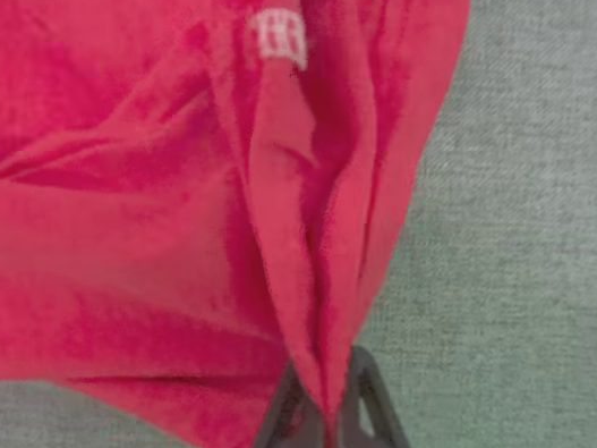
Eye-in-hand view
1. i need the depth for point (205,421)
12 centimeters
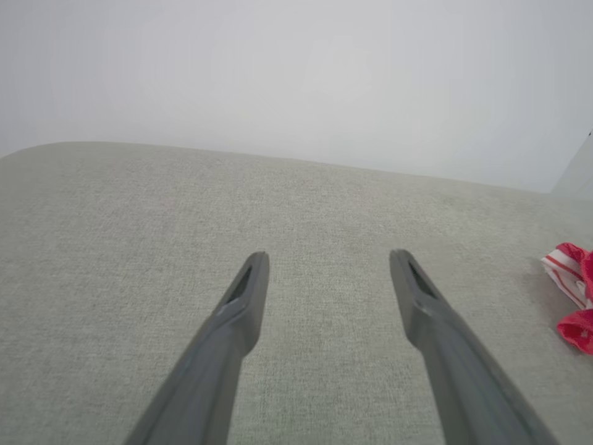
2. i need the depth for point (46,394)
17 centimeters
